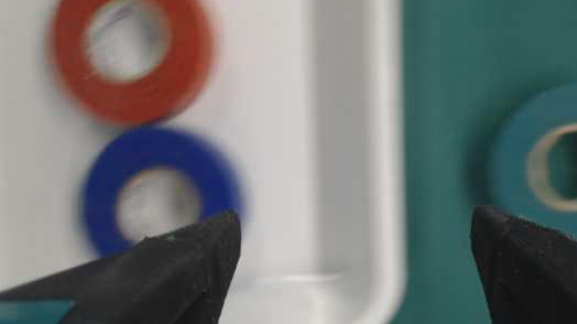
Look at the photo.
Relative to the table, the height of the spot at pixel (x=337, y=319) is three centimetres.
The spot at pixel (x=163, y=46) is two centimetres above the table.
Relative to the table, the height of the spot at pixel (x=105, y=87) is two centimetres.
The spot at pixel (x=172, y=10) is two centimetres above the table.
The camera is thirty-three centimetres above the table.
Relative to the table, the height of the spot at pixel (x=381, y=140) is four centimetres.
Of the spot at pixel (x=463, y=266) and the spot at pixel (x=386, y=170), the spot at pixel (x=386, y=170) is higher.
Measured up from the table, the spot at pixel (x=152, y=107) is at two centimetres.
